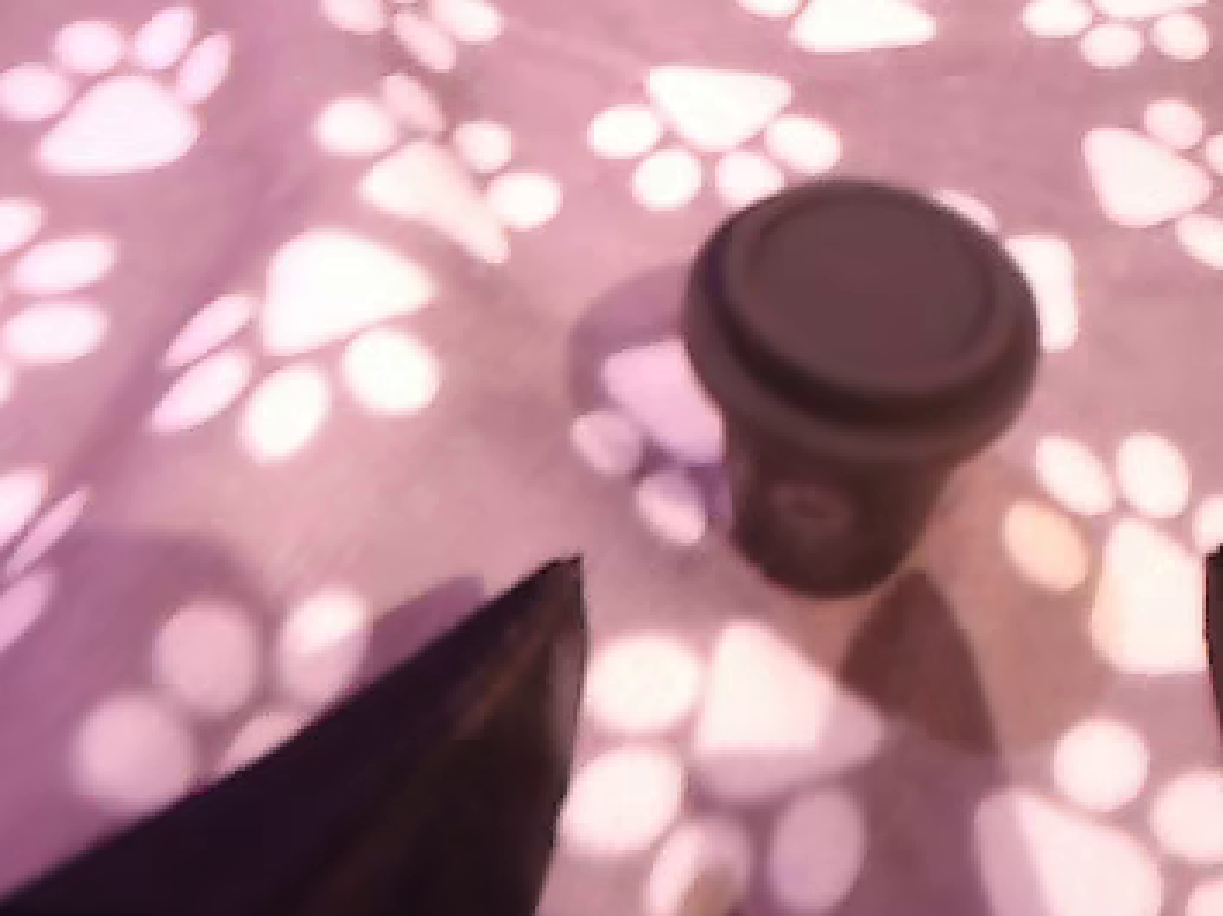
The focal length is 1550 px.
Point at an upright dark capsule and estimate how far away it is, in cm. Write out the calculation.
Position in the image: (861, 378)
Edge pixels: (694, 262), (959, 468)
Size in the image = √((959 − 694)² + (468 − 262)²) = 336 px
Actual size ≈ 3.3 cm
Depth = focal length × actual size ÷ size in the image = 1550 × 3.3 ÷ 336 = 15.2 cm
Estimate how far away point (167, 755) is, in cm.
14.8
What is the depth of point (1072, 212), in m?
0.220
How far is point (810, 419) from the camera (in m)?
0.144
